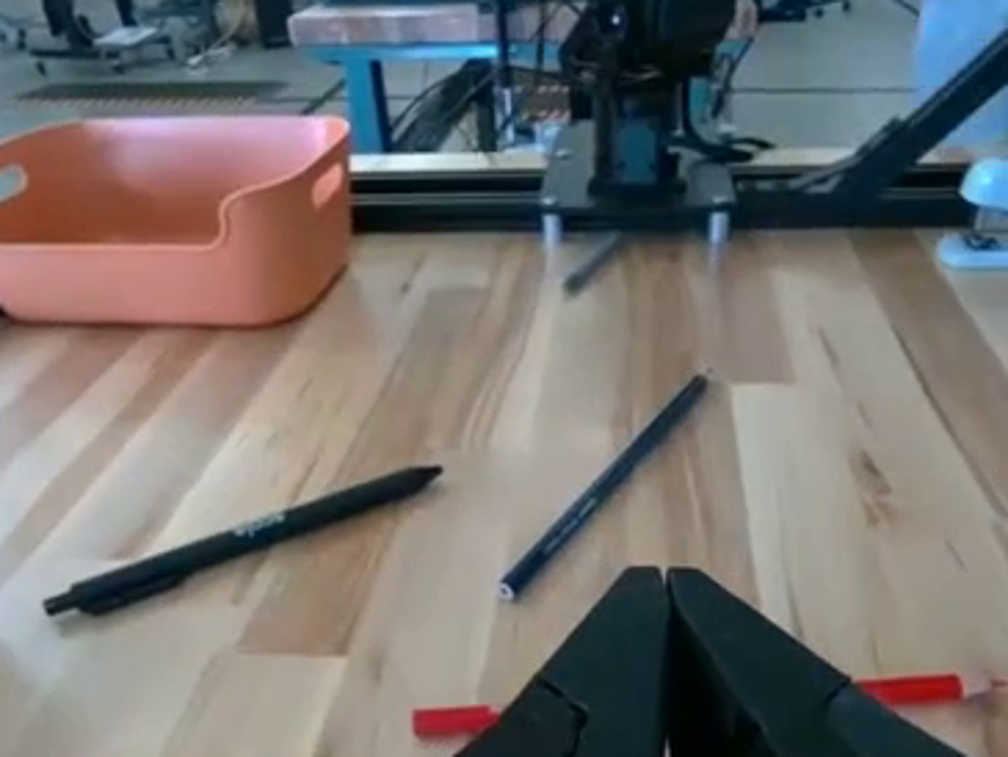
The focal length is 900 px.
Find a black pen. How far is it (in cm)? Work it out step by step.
Pixel: (150, 576)
Endpoints: (49, 613), (439, 471)
Span in pixels = √((439 − 49)² + (613 − 471)²) = 415 px
Actual span ≈ 14.4 cm
Distance from the camera = focal length × actual span / span in pixels = 900 × 14.4 / 415 = 31.2 cm
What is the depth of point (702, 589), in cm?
9.7
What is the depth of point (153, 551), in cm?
33.1
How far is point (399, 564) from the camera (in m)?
0.321
